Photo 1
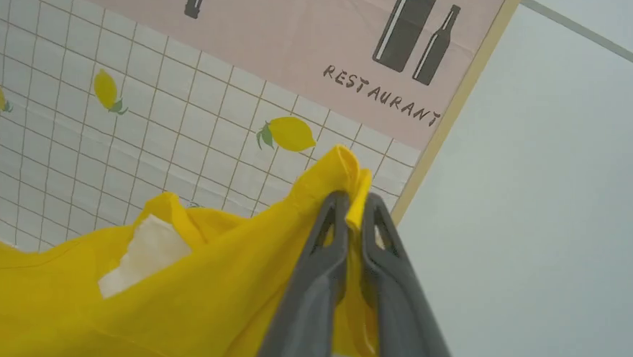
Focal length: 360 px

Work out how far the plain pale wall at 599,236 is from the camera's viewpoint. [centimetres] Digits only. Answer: 67.8
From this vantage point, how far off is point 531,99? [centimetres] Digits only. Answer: 61.7
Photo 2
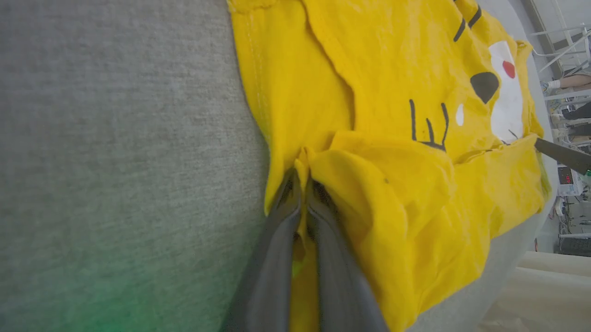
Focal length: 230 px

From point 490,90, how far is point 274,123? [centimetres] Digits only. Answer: 21.6
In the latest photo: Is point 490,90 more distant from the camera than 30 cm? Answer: no
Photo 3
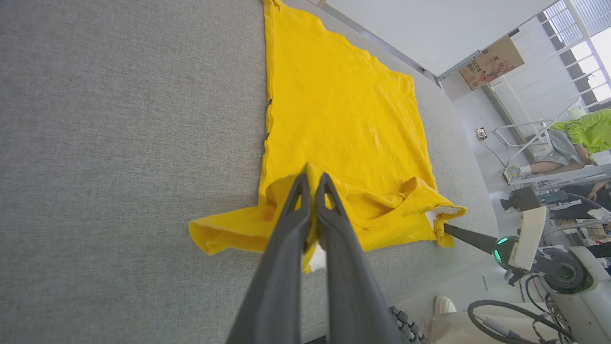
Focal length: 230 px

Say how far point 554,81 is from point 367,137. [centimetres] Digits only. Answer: 373.3
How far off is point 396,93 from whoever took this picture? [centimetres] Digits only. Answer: 43.3
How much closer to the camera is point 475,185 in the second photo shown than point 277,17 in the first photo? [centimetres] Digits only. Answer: 31.5
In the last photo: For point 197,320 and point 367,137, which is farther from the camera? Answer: point 367,137
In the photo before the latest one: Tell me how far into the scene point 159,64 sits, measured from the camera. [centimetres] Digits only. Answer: 7.3
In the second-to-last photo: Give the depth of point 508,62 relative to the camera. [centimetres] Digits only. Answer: 20.9
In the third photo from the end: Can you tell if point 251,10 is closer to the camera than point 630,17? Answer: yes
